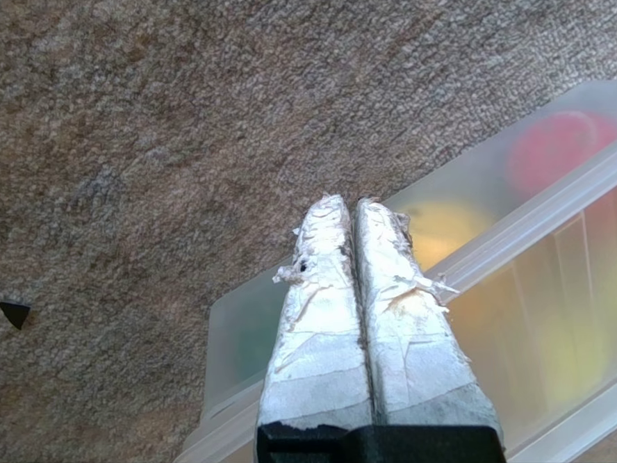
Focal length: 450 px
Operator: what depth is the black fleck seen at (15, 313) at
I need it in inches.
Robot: The camera is 8.1 in from the black fleck seen at (15, 313).
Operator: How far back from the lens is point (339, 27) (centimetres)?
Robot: The camera is 20.1 cm from point (339, 27).
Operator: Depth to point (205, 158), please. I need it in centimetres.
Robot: I'd estimate 20.5 cm.
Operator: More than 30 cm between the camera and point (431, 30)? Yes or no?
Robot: No.
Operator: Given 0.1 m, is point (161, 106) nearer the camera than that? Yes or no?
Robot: No.
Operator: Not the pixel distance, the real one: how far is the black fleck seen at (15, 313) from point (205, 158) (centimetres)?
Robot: Around 11.3 cm.
